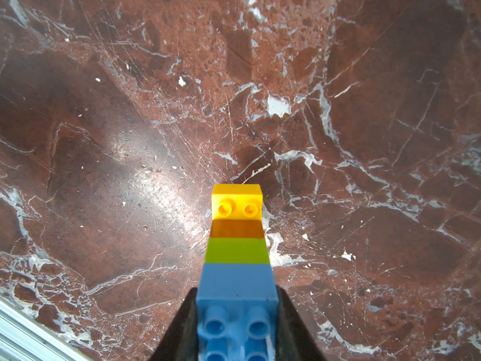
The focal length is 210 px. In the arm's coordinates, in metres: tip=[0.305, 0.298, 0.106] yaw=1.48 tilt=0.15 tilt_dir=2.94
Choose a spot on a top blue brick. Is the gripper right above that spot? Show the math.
Top blue brick: pixel (236, 280)
Where the gripper would land: (236, 296)
Gap right in the picture ≈ -0.001 m
Gap up in the picture ≈ 0.012 m
Picture right, in the arm's axes = (cos(yaw), sin(yaw)) = (cos(1.48), sin(1.48)) = (0.091, 0.996)
Picture up, in the arm's axes = (-sin(yaw), cos(yaw)) = (-0.996, 0.091)
Move = gap right * picture right + gap up * picture up = -0.001 * (0.091, 0.996) + 0.012 * (-0.996, 0.091) = (-0.012, 0.000) m
Goal = tip + move = (0.305, 0.298) + (-0.012, 0.000) = (0.293, 0.298) m
Length of the move = sqrt((-0.012)^2 + 0.000^2) = 0.012 m
Lined up (within 0.02 m)? 0.012 < 0.02, so yes
